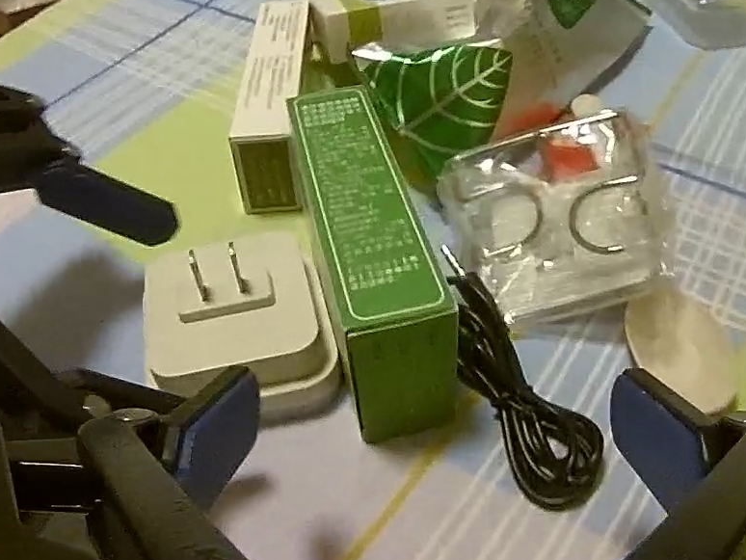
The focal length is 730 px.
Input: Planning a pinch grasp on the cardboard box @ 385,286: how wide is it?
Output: About 32 mm
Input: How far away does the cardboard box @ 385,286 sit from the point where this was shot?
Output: About 193 mm
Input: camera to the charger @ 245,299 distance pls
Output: About 221 mm
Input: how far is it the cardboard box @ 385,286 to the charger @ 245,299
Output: About 55 mm
